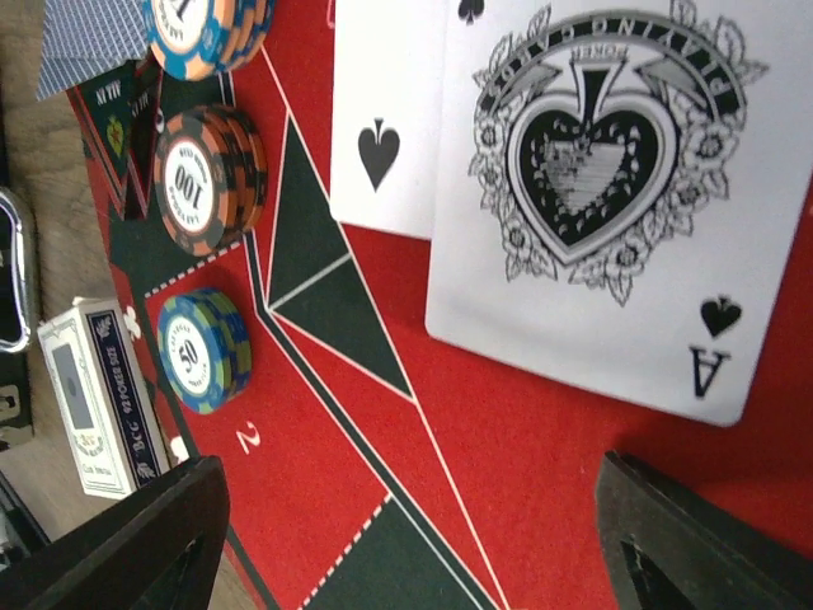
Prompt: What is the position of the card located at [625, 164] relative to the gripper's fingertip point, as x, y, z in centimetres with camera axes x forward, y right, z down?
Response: (-1.4, 3.5, -5.7)

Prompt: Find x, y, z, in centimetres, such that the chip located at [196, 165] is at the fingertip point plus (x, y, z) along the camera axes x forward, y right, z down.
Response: (4.4, -6.0, -7.4)

